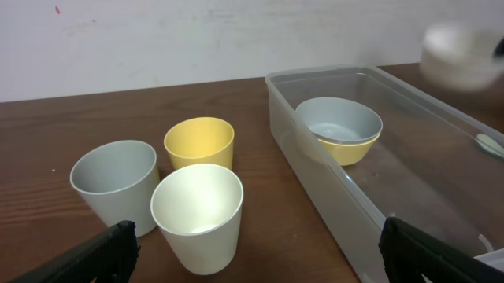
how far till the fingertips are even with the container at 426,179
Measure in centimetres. roughly 21.2 cm
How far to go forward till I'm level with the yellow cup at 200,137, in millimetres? roughly 215 mm
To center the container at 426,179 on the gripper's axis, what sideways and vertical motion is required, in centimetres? 23.1 cm right / 12.2 cm down
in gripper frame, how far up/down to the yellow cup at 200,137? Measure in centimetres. 6.2 cm down
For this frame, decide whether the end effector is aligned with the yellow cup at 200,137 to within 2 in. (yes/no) no
